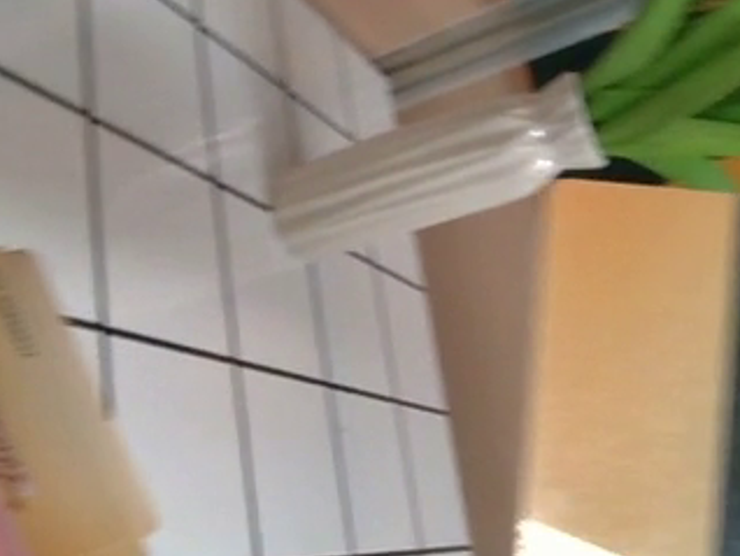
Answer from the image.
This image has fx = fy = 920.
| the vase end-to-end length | 18.2 centimetres |
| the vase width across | 5.5 centimetres |
